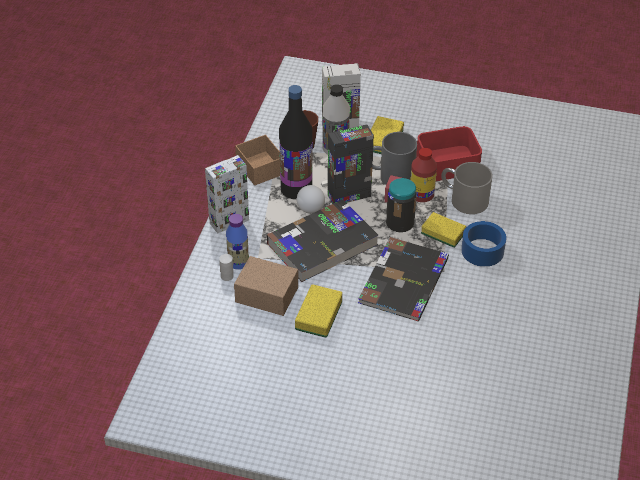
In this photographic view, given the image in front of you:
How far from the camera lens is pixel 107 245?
3.967 metres

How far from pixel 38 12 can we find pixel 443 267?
8.782 feet

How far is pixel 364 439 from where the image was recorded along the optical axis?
2.452m

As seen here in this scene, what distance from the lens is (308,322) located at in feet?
8.602

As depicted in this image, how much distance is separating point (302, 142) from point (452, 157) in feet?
1.404

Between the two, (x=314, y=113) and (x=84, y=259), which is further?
(x=84, y=259)

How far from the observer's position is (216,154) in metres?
4.276

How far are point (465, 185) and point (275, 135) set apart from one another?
529 millimetres

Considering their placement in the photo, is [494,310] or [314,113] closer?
[494,310]

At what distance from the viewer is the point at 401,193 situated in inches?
109.21

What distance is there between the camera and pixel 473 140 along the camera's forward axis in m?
3.005

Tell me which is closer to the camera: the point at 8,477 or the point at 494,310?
the point at 494,310

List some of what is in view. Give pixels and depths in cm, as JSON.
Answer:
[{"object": "box", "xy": [266, 285], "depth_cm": 265.8}, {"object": "book", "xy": [322, 240], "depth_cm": 279.3}]

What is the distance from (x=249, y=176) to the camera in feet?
9.752

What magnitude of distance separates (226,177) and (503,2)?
2.493 metres

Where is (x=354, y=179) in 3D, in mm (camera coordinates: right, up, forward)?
(80, 140, 2878)

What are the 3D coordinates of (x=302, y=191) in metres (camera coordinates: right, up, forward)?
(-0.040, 0.112, 2.864)

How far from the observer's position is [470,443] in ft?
8.026
